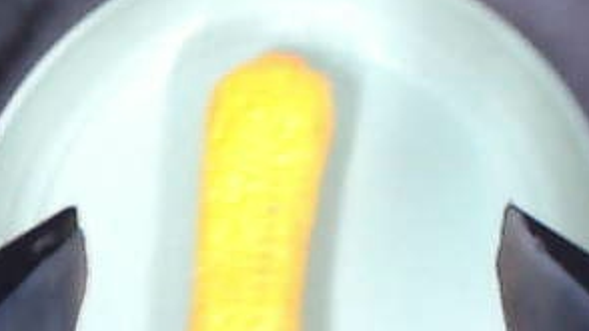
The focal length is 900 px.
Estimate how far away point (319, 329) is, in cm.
28.5
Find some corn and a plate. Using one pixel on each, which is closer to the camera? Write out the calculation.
Corn: pixel (271, 107), depth ≈ 26.6 cm
Plate: pixel (459, 123), depth ≈ 29.7 cm
Depths: 26.6 < 29.7
Closer to the camera: corn
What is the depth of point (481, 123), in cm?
29.5
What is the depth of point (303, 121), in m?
0.27
